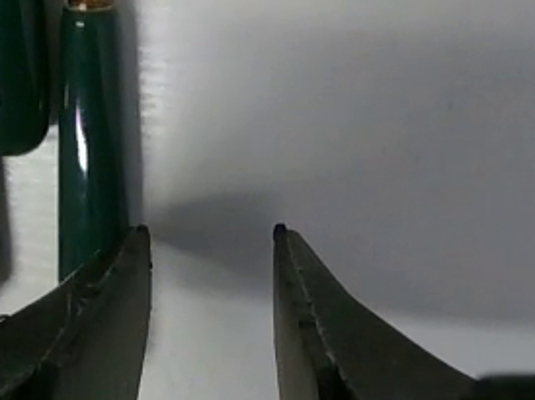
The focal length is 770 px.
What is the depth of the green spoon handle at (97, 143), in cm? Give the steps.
Real size: about 1.1 cm
Opposite edges: (61, 143), (122, 143)
Size in the image = 122 - 61 = 61 px
Depth = focal length * real size / size in the image = 770 * 1.1 / 61 = 13.9 cm
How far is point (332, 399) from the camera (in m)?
0.071
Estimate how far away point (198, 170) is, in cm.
14.9
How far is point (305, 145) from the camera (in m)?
0.145
